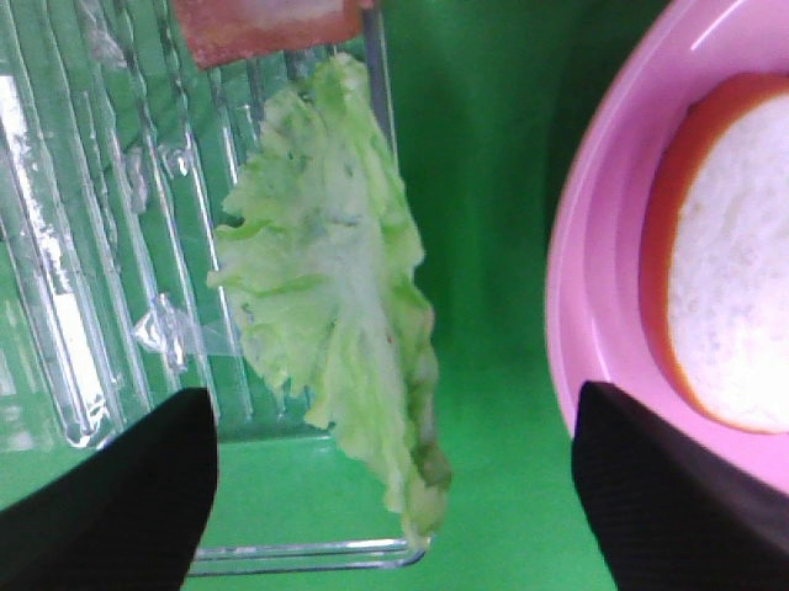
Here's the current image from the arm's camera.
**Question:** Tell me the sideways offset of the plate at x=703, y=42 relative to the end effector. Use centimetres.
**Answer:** It's 7.3cm right.

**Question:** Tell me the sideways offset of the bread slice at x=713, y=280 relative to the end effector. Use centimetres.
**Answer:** It's 8.0cm right.

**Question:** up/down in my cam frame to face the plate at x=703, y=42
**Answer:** Should be up.

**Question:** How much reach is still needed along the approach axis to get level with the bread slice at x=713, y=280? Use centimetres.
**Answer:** About 3.9cm.

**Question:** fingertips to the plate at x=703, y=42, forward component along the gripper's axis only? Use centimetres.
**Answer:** Something like 5.0cm.

